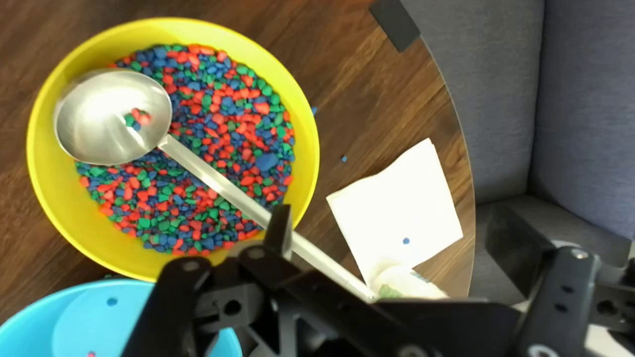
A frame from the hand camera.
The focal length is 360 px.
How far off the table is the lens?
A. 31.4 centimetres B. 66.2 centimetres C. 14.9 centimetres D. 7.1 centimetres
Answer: A
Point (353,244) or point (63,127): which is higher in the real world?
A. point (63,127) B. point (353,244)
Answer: A
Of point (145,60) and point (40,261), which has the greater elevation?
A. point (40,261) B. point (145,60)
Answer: B
